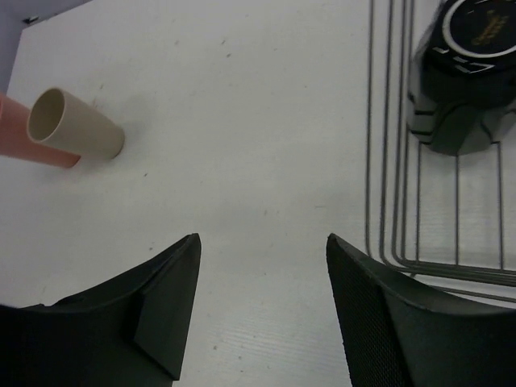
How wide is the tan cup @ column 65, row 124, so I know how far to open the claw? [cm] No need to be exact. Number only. 7
